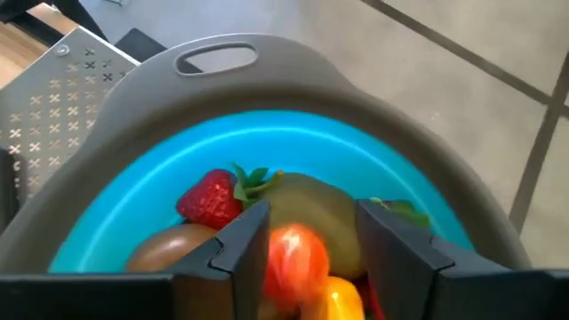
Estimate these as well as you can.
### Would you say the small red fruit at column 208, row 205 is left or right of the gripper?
left

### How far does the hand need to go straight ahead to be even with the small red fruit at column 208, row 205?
0.018 m

